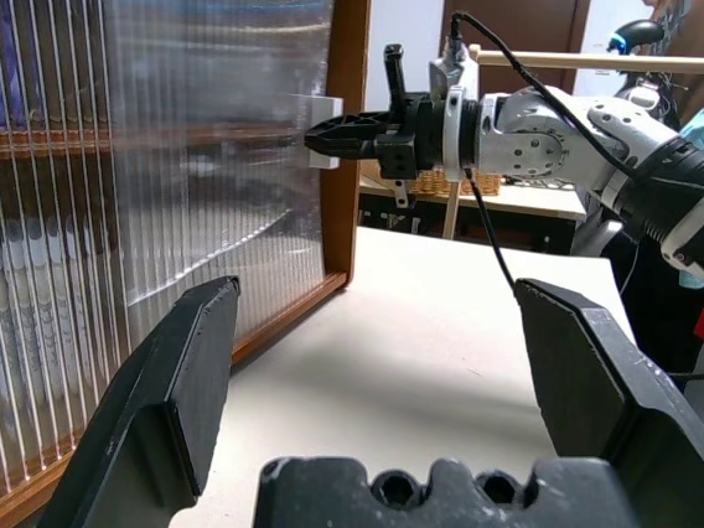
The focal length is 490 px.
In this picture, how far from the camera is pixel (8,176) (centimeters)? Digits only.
19.2
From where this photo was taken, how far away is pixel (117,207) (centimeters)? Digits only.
24.0
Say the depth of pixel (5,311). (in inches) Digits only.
7.8
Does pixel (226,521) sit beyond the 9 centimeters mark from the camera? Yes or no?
Yes
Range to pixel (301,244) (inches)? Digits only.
16.3
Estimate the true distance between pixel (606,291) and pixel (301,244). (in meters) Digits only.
0.352
